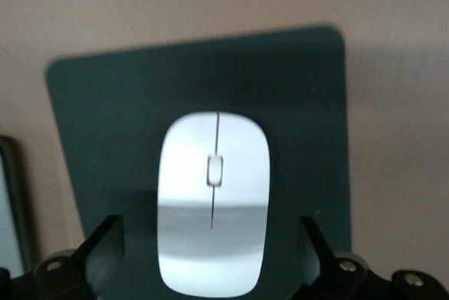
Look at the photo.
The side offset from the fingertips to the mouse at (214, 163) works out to 0.3 cm to the right.
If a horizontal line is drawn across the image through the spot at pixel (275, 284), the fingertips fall above it.
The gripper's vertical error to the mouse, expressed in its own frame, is 4.2 cm up.
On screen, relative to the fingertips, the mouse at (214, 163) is higher.
